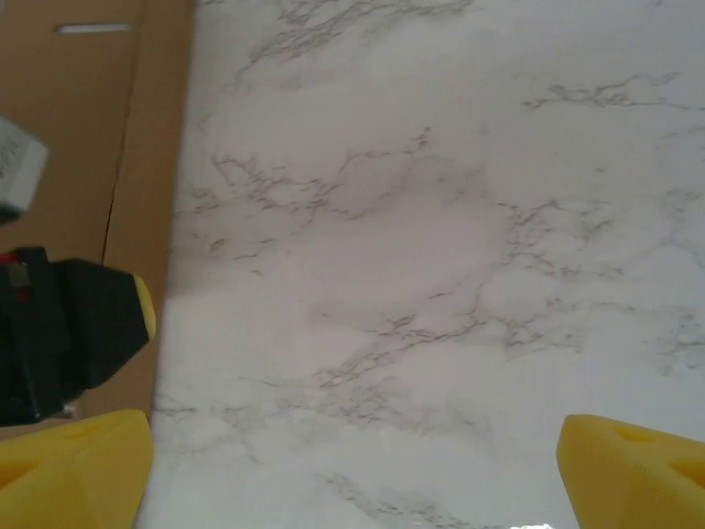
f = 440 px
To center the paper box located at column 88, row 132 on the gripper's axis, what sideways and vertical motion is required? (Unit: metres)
left 0.19 m, up 0.03 m
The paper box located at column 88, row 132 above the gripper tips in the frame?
yes
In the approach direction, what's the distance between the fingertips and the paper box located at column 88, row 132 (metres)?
0.24 m
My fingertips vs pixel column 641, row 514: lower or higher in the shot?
higher
